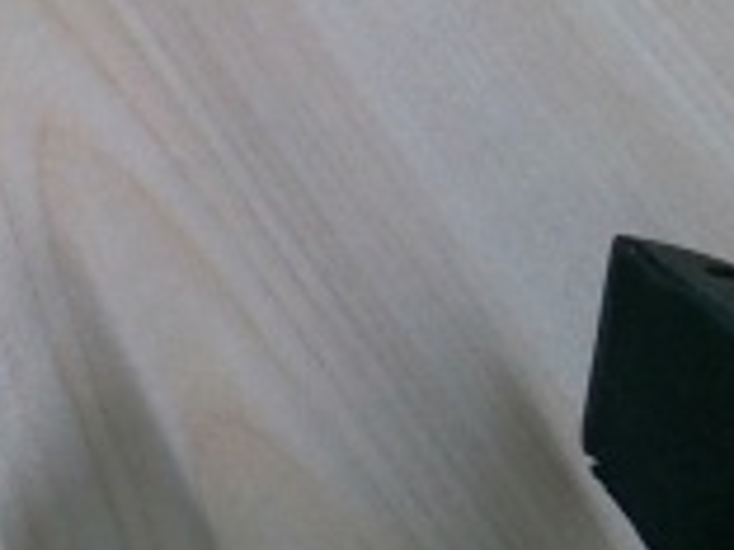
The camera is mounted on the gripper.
(1) What's the distance to the point at [138, 411] from the camera position?
1. 7.1 cm 2. 11.9 cm
Solution: 2. 11.9 cm
(2) Depth reading at the point at [190, 463]?
1. 11.7 cm 2. 21.4 cm 3. 39.0 cm
Solution: 1. 11.7 cm
(3) If I'm looking through this camera, how far away is the point at [623, 218]?
1. 13.2 cm 2. 8.6 cm
Solution: 1. 13.2 cm
(4) Give me the range from the camera to the point at [72, 317].
1. 12.2 cm 2. 6.5 cm
Solution: 1. 12.2 cm
(5) Is the point at [402, 336] more than 20 cm from where the picture was taken?
1. Yes 2. No
Solution: 2. No
(6) Camera distance of the point at [406, 538]?
1. 23.7 cm 2. 11.7 cm
Solution: 2. 11.7 cm
(7) Determine whether the point at [364, 500] is located at a distance greater than 20 cm from the camera.
1. Yes 2. No
Solution: 2. No
(8) How far is the point at [364, 500] located from the point at [402, 336]?
Solution: 2.0 cm.
